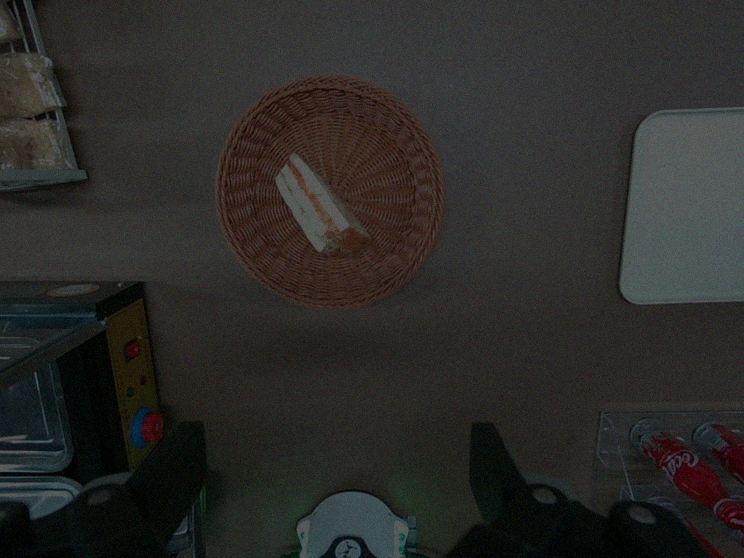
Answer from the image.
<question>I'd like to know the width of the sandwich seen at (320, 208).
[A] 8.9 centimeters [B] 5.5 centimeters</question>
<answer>[B]</answer>
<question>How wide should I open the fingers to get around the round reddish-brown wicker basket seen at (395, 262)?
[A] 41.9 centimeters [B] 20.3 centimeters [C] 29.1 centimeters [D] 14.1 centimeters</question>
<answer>[C]</answer>
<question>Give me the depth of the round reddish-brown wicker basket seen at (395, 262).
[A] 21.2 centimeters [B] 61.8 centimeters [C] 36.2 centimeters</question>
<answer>[B]</answer>
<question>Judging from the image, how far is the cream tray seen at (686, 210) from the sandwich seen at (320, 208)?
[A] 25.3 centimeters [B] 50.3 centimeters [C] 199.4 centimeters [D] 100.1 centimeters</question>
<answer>[B]</answer>
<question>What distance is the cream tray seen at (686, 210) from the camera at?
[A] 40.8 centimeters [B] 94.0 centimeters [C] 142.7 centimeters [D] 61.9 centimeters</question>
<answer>[D]</answer>
